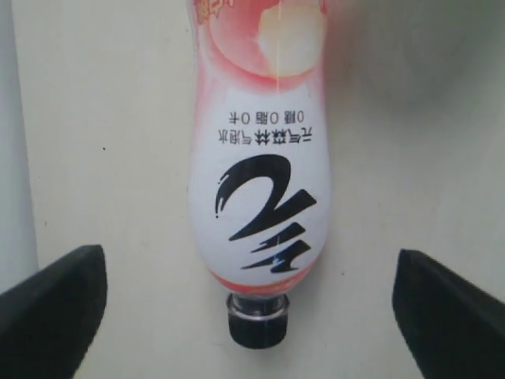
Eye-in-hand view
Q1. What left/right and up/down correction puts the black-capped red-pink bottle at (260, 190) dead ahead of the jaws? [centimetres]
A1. The move is 0.2 cm to the right and 1.3 cm up.

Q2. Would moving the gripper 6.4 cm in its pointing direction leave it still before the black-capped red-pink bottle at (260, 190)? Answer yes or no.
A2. No.

